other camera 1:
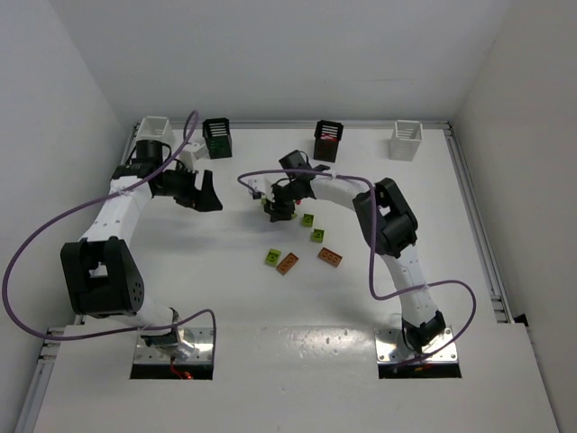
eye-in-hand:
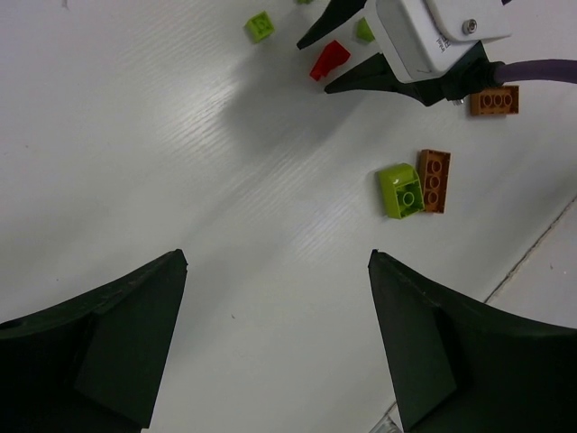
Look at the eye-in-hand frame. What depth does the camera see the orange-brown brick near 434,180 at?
366 mm
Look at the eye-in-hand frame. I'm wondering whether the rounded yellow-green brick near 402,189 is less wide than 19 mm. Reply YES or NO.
NO
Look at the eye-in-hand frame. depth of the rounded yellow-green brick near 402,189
343 mm
